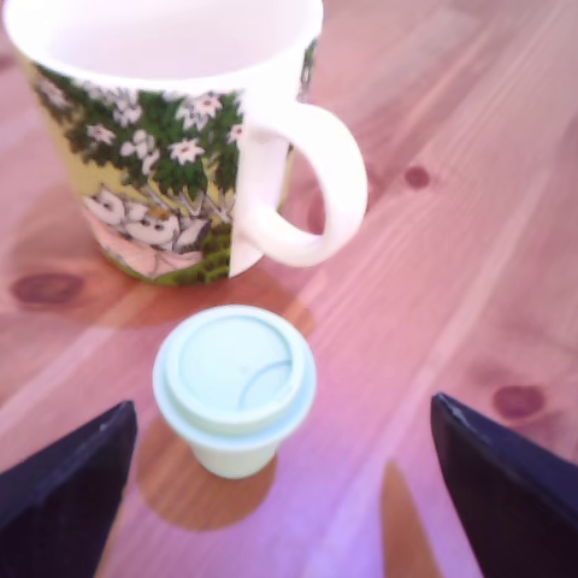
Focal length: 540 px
To spot the mug near the end of an edge-to-edge sweep of the photo, should the sweep begin at the left or right edge?
Answer:
right
If the image were displayed upside down on a monitor, which of the cup or the mug would a viewer see further up the screen?
Answer:
the cup
Pushed sideways the short way to the frame's border, which border does the mug hit, right or left?
Answer:
left
